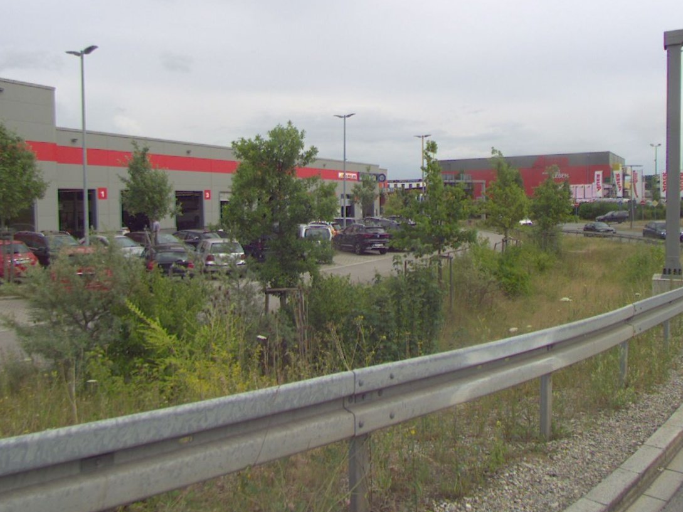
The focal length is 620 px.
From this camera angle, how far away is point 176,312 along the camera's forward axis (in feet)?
30.6

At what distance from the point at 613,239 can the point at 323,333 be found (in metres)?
44.4

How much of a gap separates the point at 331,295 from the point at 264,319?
6.05ft

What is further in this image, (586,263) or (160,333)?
(586,263)

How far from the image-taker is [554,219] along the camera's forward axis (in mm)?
40016

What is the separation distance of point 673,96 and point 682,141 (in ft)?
4.05

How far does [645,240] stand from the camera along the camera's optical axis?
4367 centimetres

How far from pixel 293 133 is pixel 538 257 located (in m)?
23.6

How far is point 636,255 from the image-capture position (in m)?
40.1

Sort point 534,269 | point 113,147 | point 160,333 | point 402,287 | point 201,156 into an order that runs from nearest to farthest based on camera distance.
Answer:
point 160,333
point 402,287
point 534,269
point 113,147
point 201,156

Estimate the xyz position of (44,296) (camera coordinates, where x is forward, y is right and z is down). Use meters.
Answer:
(8.64, -4.13, 0.54)

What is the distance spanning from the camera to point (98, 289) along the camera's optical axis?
898 centimetres

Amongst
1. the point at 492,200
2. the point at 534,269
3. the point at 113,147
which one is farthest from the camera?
the point at 113,147

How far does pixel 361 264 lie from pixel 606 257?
2551 cm

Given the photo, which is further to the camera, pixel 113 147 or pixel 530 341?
pixel 113 147

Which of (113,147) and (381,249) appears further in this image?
(113,147)

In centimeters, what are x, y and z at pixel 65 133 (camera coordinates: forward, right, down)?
(3676, -1652, -706)

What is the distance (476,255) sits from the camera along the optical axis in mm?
27386

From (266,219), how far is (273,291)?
1492 mm

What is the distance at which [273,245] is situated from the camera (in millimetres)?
13648

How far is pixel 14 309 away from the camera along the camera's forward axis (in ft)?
27.2

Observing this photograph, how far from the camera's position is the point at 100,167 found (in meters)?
39.0

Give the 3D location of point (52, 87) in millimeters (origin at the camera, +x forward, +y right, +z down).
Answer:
(34791, -16399, -9243)
